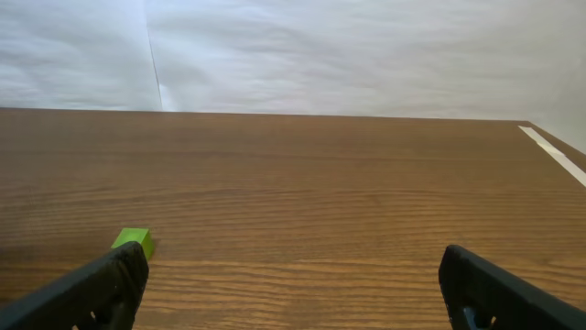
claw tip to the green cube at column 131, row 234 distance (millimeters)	265
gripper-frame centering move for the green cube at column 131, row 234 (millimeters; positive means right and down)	[-167, 130]
